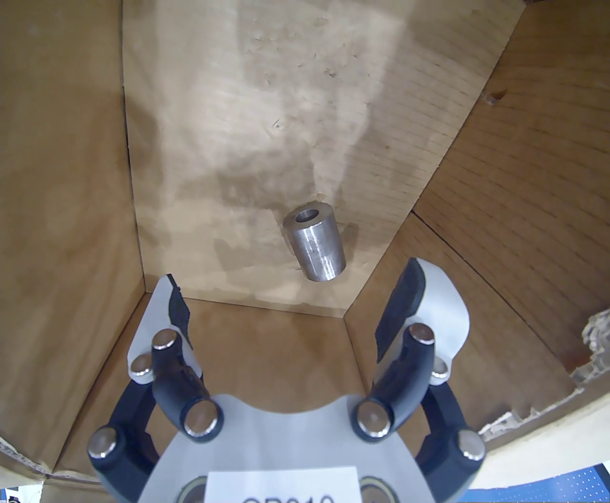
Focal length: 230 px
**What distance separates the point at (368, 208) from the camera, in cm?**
20.1

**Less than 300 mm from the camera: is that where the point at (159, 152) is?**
Yes.

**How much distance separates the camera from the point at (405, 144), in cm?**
17.1

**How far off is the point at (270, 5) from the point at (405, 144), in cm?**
12.4

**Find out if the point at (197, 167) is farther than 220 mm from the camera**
No.

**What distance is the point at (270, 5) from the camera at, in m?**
0.119

